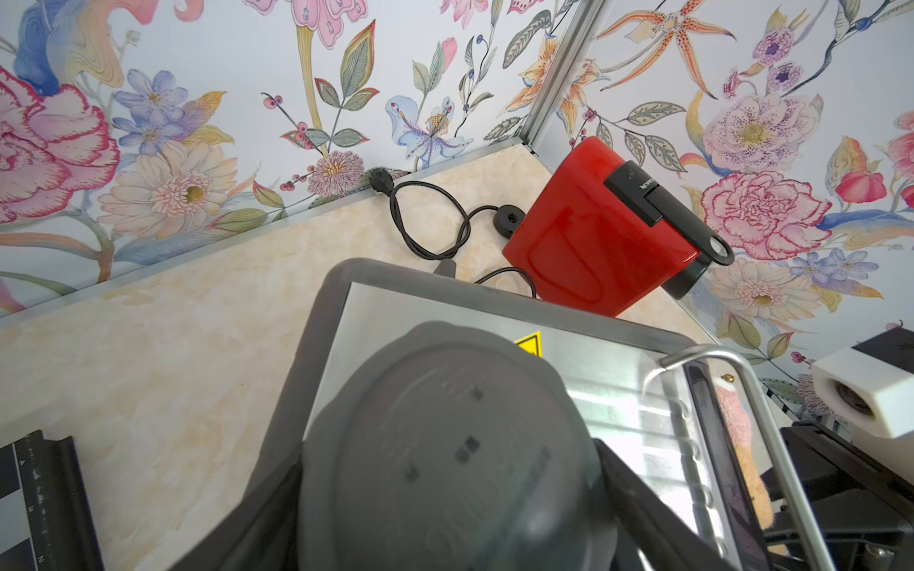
Prompt: Which direction, left or right, aligns the end effector with the red coffee machine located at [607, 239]? Format: JSON
Response: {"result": "right"}

Prompt: how far in front of the tool tip is the red coffee machine, along the approach
Answer in m. Round it. Format: JSON
Response: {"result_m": 0.31}

